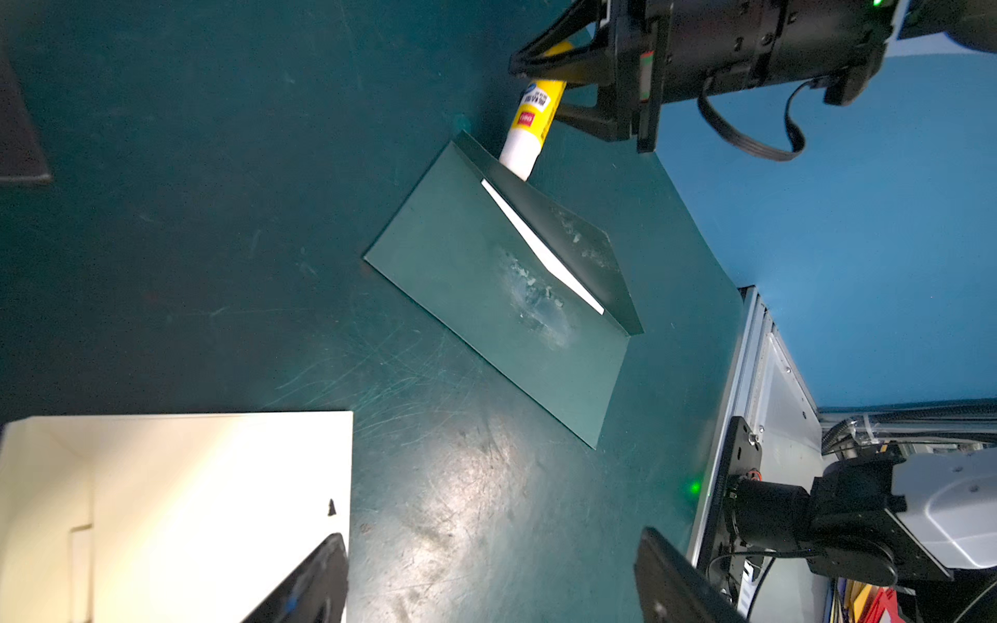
Prompt: Given the gripper's current pointing direction, how far ahead of the fingertips is the dark green paper envelope seen at 452,252? [cm] Use a full sentence.
Response: The approach depth from the fingertips to the dark green paper envelope seen at 452,252 is about 17cm.

Prompt: Quick one: gripper-relative move to the yellow glue stick seen at 541,98, all three components? [cm] Use a full sentence.
Response: The gripper-frame move from the fingertips to the yellow glue stick seen at 541,98 is 3cm right, 12cm up and 22cm forward.

Prompt: What left-right and up-down translation of the end effector aligns it with the dark green paper envelope seen at 452,252, leaving depth alone? [cm] Use a full sentence.
Response: The alignment correction needed for the dark green paper envelope seen at 452,252 in the gripper's frame is 3cm left and 3cm up.

